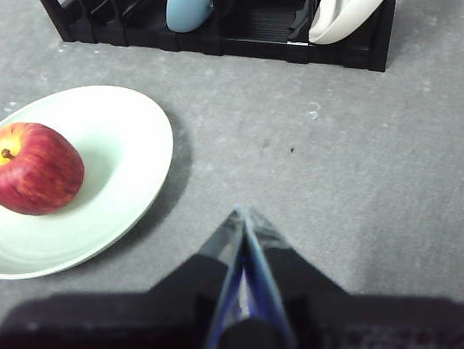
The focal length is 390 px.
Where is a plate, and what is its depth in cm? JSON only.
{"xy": [120, 131], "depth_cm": 37.4}
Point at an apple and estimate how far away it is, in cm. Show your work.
Location: (29, 168)
Edges: (11, 209), (51, 128)
Span in the image = √((51 − 11)² + (209 − 128)²) = 90 px
Real span ≈ 6.6 cm
Distance = focal length × real span ÷ span in the image = 390 × 6.6 ÷ 90 = 28.6 cm
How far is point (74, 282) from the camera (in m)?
0.293
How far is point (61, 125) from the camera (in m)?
0.388
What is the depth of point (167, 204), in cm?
32.6
